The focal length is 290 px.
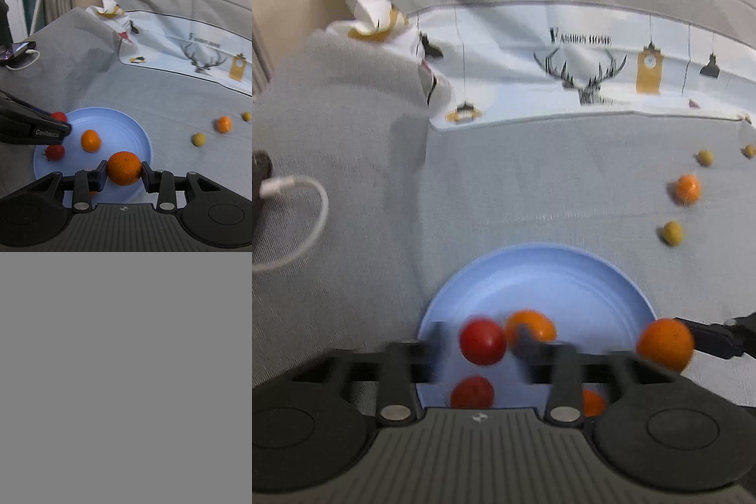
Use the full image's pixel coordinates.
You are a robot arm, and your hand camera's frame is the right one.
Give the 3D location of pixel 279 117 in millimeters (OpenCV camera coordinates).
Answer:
(-185, -116, 167)

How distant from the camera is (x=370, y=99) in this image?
0.24m

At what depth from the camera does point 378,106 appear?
25.1 cm

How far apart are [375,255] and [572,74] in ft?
1.66

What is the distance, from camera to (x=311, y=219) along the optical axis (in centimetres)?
14.8

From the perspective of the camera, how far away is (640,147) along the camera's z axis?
0.40 meters

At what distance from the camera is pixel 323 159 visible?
18.1 centimetres

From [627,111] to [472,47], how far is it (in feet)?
0.99

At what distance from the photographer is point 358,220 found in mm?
197

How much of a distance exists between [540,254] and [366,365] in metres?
0.20

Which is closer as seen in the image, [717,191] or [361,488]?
[361,488]

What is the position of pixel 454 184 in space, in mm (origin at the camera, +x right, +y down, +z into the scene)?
(-62, -83, 348)

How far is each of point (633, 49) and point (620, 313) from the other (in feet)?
1.73

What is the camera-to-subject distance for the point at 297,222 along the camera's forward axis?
0.14 meters

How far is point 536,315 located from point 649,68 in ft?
1.89

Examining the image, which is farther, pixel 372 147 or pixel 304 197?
pixel 372 147

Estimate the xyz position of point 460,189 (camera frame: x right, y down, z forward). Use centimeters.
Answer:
(-5.3, -7.7, 34.4)

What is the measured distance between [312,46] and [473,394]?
35.9 cm

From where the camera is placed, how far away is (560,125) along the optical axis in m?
0.43

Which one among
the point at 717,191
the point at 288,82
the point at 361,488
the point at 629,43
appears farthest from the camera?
the point at 629,43

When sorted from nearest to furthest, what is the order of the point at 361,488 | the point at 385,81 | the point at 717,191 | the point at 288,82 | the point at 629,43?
1. the point at 361,488
2. the point at 288,82
3. the point at 385,81
4. the point at 717,191
5. the point at 629,43

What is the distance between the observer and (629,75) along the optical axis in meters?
0.48

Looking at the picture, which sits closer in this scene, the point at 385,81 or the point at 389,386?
the point at 389,386
